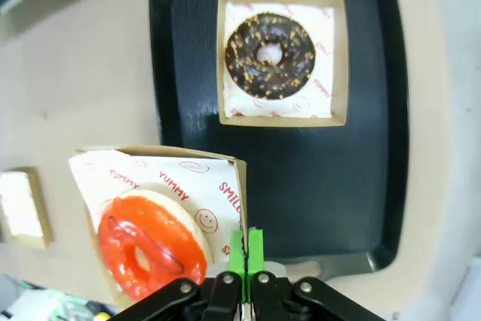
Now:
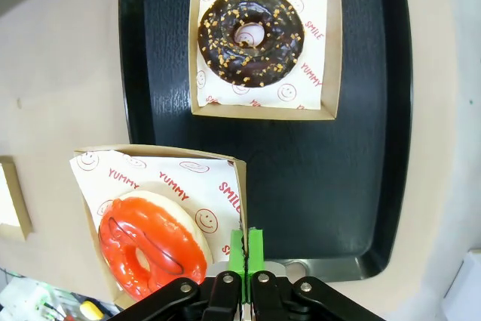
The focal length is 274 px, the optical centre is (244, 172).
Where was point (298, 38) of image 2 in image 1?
[311, 57]
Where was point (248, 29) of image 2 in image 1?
[268, 49]
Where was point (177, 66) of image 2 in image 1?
[203, 82]
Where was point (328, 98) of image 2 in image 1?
[337, 108]
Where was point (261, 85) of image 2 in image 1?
[280, 98]
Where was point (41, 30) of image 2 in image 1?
[69, 46]
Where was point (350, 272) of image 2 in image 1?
[362, 266]
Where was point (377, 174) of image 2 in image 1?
[382, 174]
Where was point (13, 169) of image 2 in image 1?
[36, 179]
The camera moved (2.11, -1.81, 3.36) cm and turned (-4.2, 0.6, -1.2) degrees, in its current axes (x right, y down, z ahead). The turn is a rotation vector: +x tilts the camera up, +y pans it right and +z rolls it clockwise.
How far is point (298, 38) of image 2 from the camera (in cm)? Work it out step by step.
In image 1: (311, 57)
Lens distortion: too large to triangulate
Depth by eye ≈ 21.1 cm
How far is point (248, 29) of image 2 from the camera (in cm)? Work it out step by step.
In image 1: (268, 49)
Lens distortion: too large to triangulate
Depth by eye ≈ 22.4 cm
